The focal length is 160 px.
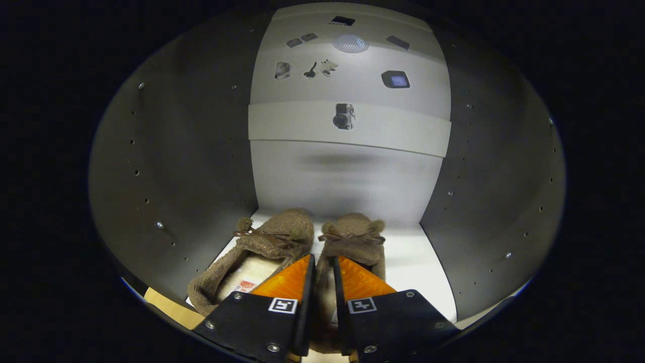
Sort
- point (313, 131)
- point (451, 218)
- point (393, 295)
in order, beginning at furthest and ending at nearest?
point (313, 131) > point (451, 218) > point (393, 295)

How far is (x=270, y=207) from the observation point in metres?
0.34

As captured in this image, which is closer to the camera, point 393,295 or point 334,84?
point 393,295

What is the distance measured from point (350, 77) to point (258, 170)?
259 millimetres

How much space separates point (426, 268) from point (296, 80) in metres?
0.41

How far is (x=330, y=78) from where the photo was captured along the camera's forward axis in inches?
8.42

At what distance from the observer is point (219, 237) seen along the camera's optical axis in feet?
0.69

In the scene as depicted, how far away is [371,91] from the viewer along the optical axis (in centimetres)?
21.5

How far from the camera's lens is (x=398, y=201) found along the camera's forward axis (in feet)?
0.96

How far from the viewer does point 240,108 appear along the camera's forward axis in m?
0.23

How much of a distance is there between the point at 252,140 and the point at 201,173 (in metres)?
0.14

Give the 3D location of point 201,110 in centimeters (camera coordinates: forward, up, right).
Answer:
(14.5, 11.7, -16.5)

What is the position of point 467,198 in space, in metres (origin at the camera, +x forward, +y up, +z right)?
(0.165, -0.017, 0.192)

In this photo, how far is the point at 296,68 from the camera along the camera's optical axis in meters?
0.21

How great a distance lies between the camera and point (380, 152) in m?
0.26

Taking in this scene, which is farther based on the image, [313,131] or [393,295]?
[313,131]

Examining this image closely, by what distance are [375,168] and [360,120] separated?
9.5 centimetres
